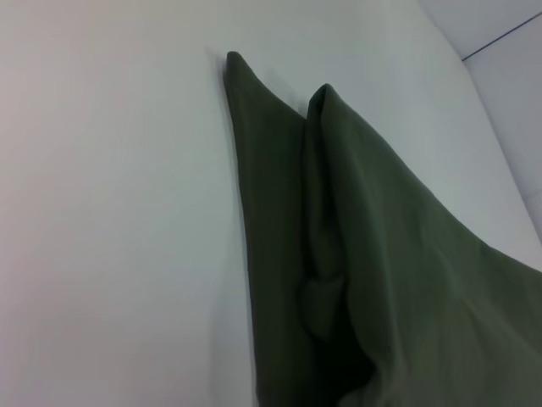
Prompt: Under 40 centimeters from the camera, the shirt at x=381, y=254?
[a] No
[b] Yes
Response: [b]

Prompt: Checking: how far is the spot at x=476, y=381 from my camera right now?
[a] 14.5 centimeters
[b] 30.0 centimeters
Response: [b]

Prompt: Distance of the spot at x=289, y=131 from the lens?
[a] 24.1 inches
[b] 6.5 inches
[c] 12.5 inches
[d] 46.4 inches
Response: [c]

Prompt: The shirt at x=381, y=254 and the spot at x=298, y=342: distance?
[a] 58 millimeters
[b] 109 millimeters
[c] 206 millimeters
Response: [a]

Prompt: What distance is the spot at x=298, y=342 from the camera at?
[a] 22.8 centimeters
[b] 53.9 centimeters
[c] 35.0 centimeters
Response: [a]

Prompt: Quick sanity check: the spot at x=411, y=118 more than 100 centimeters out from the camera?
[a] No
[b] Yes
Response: [a]

